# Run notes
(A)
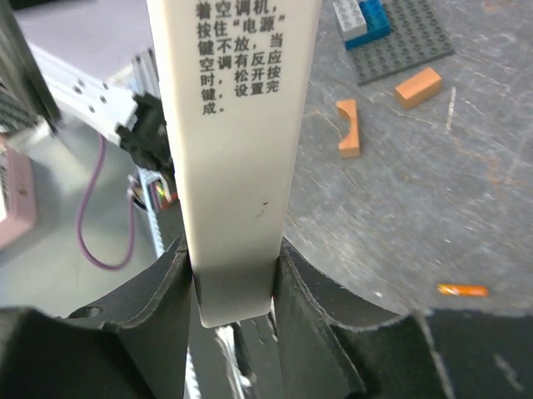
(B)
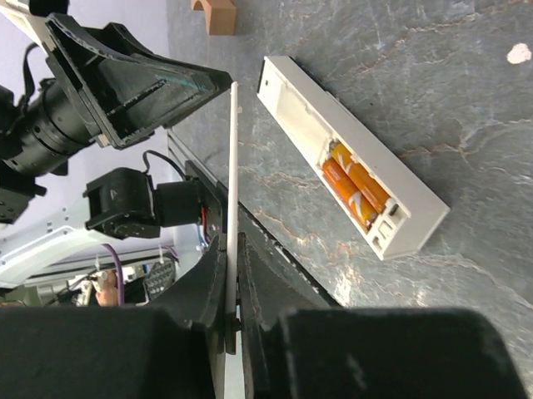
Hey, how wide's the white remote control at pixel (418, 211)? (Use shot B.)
1.4 in.
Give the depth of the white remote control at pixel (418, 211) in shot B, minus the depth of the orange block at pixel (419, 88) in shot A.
-12.4 in.
